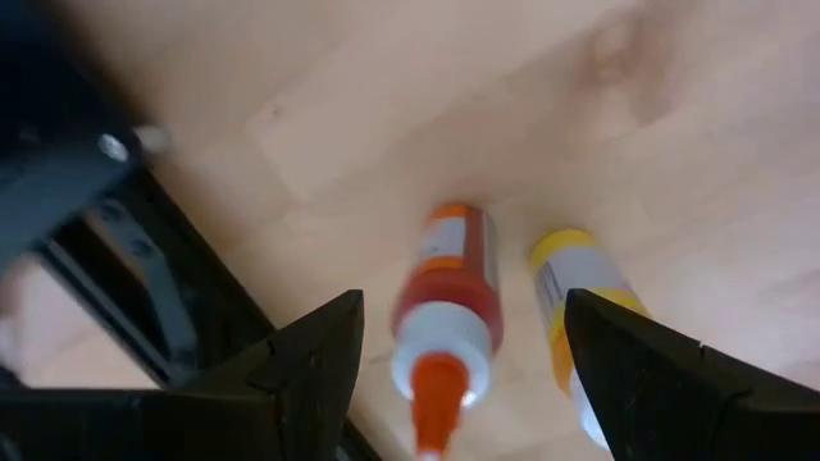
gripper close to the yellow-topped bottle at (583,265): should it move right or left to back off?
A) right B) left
B) left

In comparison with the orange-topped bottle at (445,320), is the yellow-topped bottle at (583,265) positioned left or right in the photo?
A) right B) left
A) right

